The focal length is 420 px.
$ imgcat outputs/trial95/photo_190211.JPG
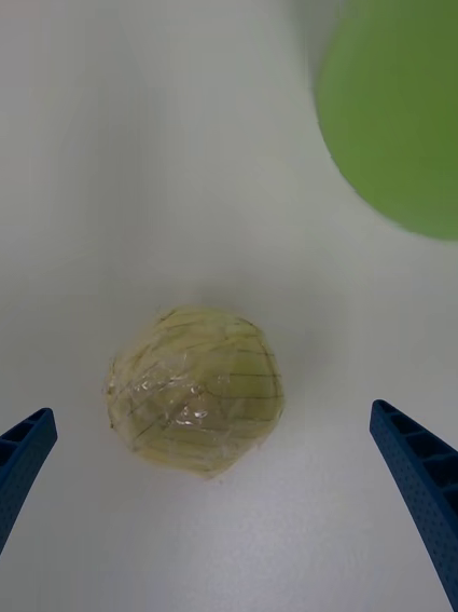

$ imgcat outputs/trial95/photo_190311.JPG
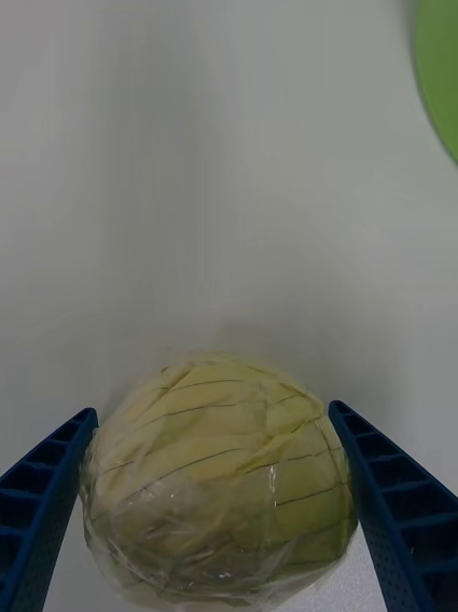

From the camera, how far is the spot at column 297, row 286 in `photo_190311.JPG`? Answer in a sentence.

The estimated depth of the spot at column 297, row 286 in `photo_190311.JPG` from the camera is 15.5 centimeters.

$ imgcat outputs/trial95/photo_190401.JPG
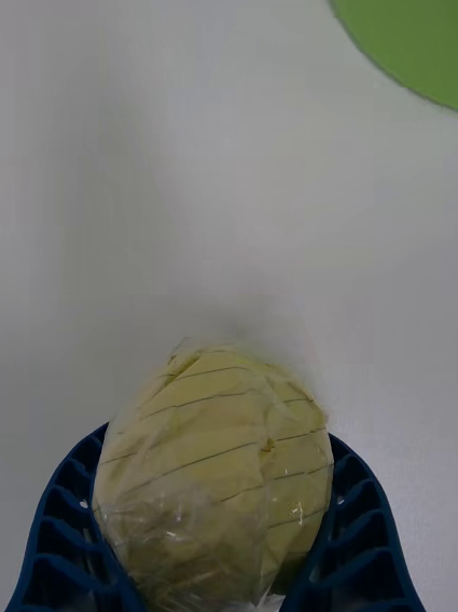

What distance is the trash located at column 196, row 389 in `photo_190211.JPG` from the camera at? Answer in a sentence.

The trash located at column 196, row 389 in `photo_190211.JPG` lies at roughly 13.9 centimeters from the camera.

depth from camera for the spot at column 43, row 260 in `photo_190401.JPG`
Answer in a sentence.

In camera coordinates, the spot at column 43, row 260 in `photo_190401.JPG` has a depth of 16.4 centimeters.

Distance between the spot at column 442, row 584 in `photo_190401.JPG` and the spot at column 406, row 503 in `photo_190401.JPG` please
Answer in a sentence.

Between the spot at column 442, row 584 in `photo_190401.JPG` and the spot at column 406, row 503 in `photo_190401.JPG`, the distance is 2.7 centimeters.

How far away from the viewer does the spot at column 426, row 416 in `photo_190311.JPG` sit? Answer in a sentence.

Along the camera's viewing axis, the spot at column 426, row 416 in `photo_190311.JPG` is 15.2 centimeters out.

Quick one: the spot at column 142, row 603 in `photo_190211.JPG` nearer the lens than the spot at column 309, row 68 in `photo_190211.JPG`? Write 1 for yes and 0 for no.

1

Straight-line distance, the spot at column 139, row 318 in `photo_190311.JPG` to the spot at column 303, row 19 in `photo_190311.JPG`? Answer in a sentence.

Measured point to point, the spot at column 139, row 318 in `photo_190311.JPG` and the spot at column 303, row 19 in `photo_190311.JPG` are 13.3 centimeters apart.

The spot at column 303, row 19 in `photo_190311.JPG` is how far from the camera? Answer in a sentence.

The spot at column 303, row 19 in `photo_190311.JPG` lies at roughly 16.4 centimeters from the camera.

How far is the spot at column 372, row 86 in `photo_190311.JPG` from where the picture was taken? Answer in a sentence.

Looking through the camera, the spot at column 372, row 86 in `photo_190311.JPG` is about 16.2 centimeters away.

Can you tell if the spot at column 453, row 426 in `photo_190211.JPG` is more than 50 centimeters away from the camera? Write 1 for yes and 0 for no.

0

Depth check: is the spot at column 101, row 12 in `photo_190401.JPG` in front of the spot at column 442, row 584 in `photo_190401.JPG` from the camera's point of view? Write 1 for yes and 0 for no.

0

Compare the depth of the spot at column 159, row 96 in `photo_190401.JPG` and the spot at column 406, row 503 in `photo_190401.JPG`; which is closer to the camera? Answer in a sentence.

Between the spot at column 159, row 96 in `photo_190401.JPG` and the spot at column 406, row 503 in `photo_190401.JPG`, the one that comes first in depth is the spot at column 406, row 503 in `photo_190401.JPG`.

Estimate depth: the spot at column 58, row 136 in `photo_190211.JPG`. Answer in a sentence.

Seen from the camera, the spot at column 58, row 136 in `photo_190211.JPG` lies at a depth of 21.9 centimeters.

